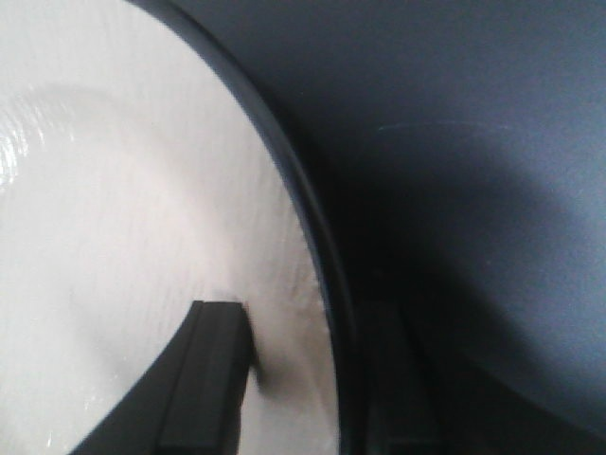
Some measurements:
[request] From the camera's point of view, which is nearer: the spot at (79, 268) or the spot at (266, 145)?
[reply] spot at (266, 145)
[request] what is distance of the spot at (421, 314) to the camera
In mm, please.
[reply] 129
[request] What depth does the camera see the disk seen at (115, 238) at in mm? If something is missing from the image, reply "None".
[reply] 139
